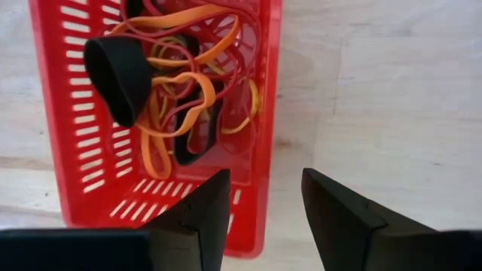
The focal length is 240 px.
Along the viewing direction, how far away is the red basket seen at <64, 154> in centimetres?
13.0 cm
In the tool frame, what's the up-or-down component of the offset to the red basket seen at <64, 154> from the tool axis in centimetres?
0.1 cm up
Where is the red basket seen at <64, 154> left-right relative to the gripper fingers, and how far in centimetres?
10.7 cm left
